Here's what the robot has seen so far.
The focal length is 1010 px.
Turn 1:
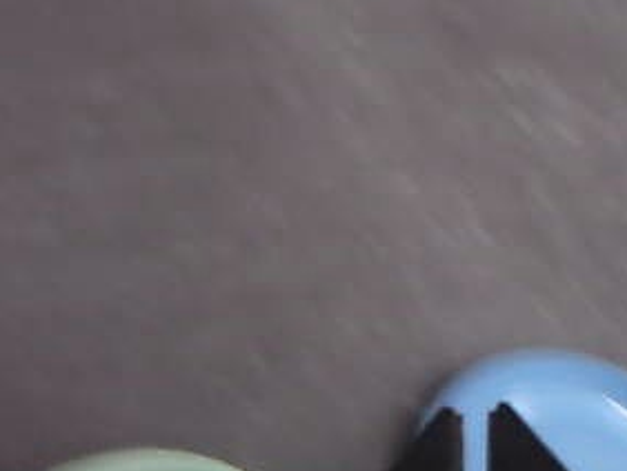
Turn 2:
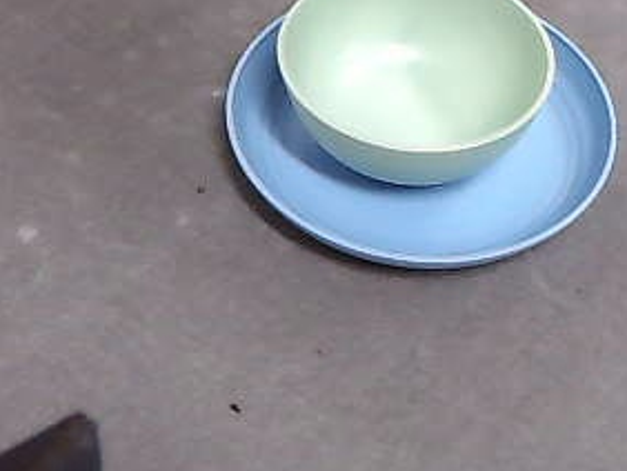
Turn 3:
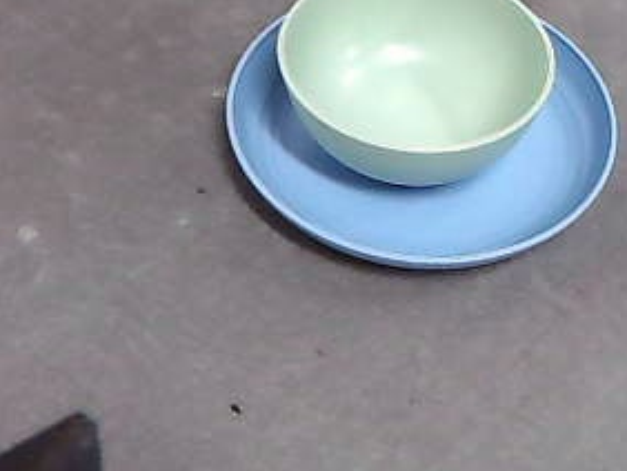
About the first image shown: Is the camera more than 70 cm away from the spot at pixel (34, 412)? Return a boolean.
False
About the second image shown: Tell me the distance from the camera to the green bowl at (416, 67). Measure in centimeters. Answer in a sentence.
The distance from the camera to the green bowl at (416, 67) is 55.8 cm.
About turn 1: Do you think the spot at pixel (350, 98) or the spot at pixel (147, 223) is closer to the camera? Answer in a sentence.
Out of the spot at pixel (350, 98) and the spot at pixel (147, 223), closest to the camera is the spot at pixel (147, 223).
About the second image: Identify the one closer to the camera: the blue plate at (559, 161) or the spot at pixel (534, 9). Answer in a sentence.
Measured from the camera, the closer of the blue plate at (559, 161) and the spot at pixel (534, 9) is the blue plate at (559, 161).
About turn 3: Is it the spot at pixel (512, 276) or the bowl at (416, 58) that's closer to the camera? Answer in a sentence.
Comparing how far the spot at pixel (512, 276) and the bowl at (416, 58) are from the camera, the nearer is the spot at pixel (512, 276).
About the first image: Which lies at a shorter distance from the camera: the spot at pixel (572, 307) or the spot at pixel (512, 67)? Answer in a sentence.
Between the spot at pixel (572, 307) and the spot at pixel (512, 67), the one more in the foreground is the spot at pixel (572, 307).
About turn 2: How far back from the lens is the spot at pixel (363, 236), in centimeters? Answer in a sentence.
Seen from the camera, the spot at pixel (363, 236) lies at a depth of 49.1 cm.
